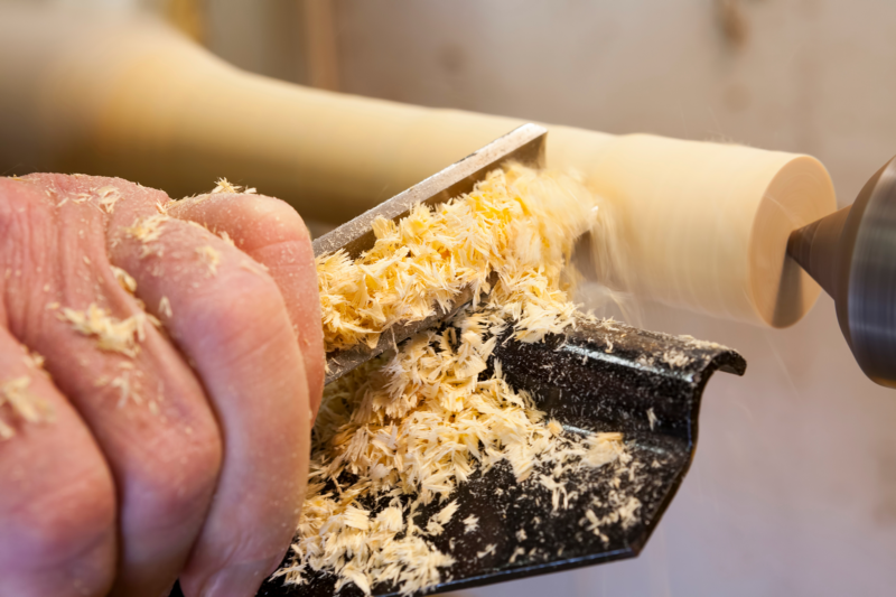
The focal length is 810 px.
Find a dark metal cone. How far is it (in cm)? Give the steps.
Pixel: (820, 249)
Endpoints: (817, 281), (824, 216)
Size in the image = sqrt((824 - 817)**2 + (281 - 216)**2) = 65 px
Real size ~ 1.4 cm
Depth = focal length * real size / size in the image = 810 * 1.4 / 65 = 17.4 cm
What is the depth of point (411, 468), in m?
0.149
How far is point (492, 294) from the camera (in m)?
0.171
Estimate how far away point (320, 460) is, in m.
0.161
